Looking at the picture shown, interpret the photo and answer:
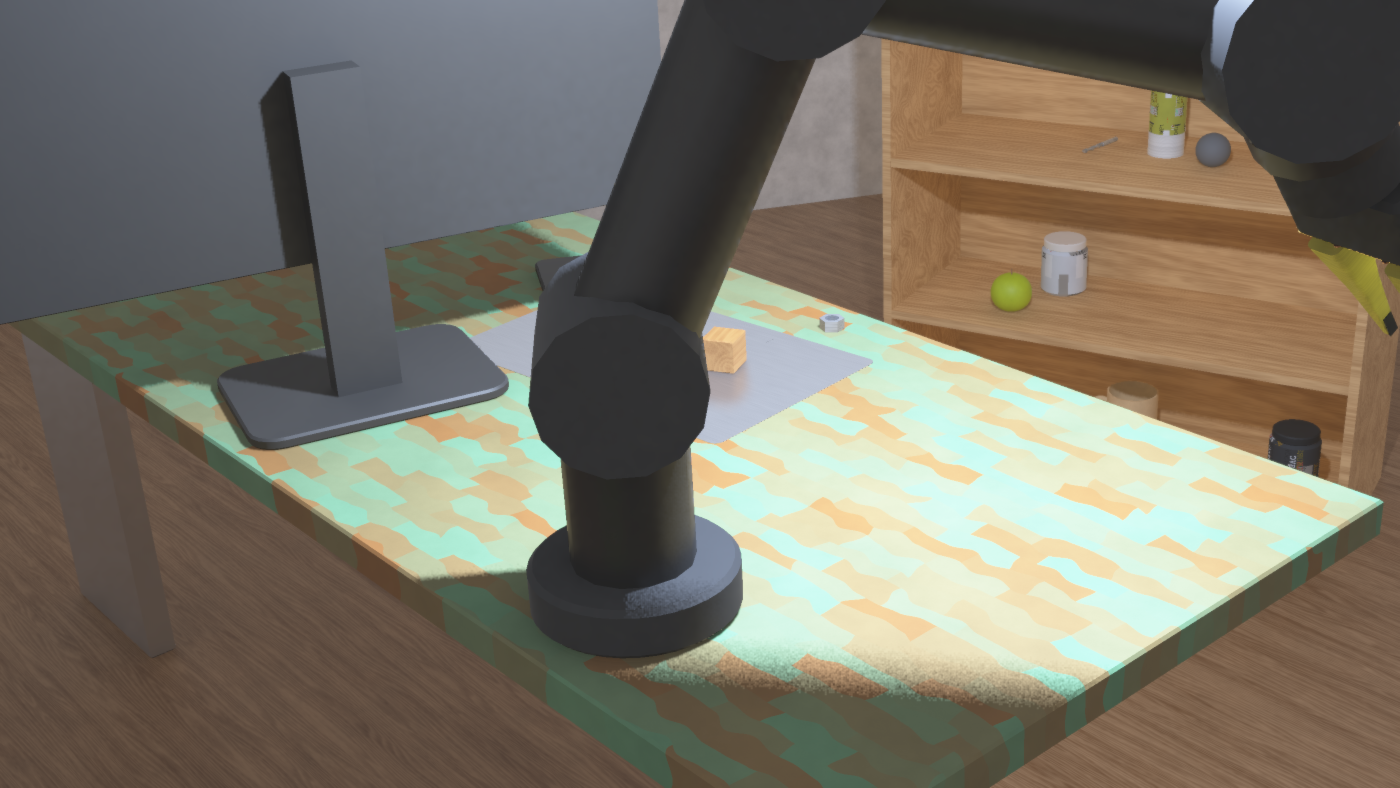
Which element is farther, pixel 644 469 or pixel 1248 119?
pixel 644 469

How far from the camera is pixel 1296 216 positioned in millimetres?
1046

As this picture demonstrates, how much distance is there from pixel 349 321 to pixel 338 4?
25.4 cm

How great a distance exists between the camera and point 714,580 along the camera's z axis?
1098mm

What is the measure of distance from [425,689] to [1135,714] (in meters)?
1.052

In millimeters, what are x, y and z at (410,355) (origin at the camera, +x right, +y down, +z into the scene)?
(-253, -34, 1522)

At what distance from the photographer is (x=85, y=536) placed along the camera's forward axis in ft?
9.305

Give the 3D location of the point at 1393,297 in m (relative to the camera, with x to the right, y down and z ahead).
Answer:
(1.144, -0.159, 2.877)

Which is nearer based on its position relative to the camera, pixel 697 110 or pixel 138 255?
pixel 697 110

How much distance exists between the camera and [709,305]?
1.043 meters

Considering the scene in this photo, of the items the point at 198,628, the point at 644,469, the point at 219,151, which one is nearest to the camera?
the point at 644,469

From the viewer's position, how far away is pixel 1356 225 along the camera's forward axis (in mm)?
1003

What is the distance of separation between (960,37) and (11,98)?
730 millimetres

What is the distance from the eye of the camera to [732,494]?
1277mm

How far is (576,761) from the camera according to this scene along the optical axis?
2464 millimetres

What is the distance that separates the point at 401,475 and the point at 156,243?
26.8 centimetres

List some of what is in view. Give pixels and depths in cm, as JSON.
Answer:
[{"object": "block", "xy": [725, 349], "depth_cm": 146.6}, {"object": "nut", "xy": [831, 323], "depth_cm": 154.2}]

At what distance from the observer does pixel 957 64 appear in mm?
3205
